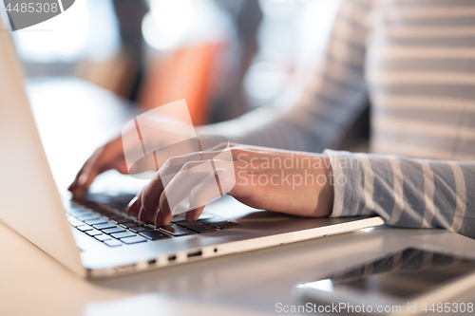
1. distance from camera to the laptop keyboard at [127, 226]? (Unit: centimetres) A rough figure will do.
71 centimetres.
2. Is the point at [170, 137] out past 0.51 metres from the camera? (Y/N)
Y.
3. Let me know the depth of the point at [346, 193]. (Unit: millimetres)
754 millimetres.
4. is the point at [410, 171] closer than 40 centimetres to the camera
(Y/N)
N.
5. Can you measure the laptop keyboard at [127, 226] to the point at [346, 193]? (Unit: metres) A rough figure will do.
0.28 metres.
